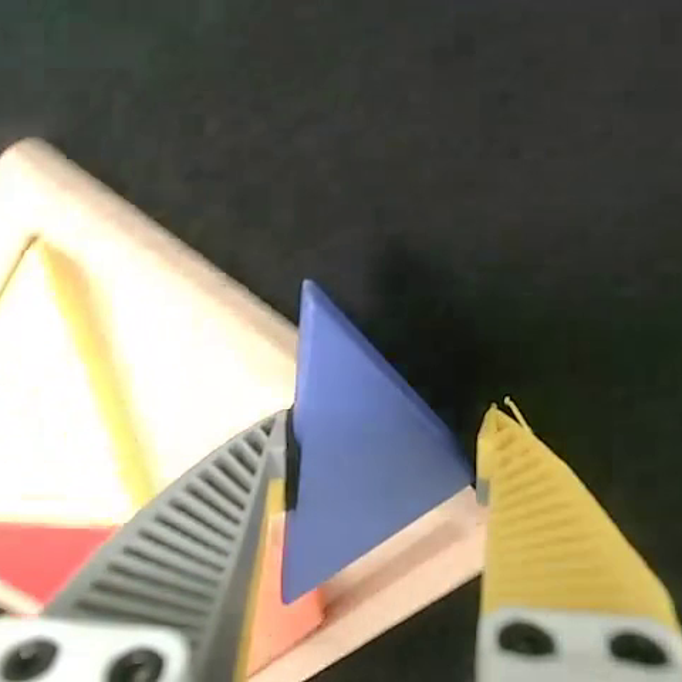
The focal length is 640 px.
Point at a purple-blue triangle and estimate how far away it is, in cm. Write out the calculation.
Location: (382, 461)
Edges: (296, 441), (460, 451)
Span in the image = √((460 - 296)² + (451 - 441)²) = 164 px
Real span ≈ 3.1 cm
Distance = focal length × real span / span in the image = 640 × 3.1 / 164 = 12.1 cm
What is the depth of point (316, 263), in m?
0.119
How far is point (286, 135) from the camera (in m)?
0.106
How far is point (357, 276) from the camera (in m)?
0.119
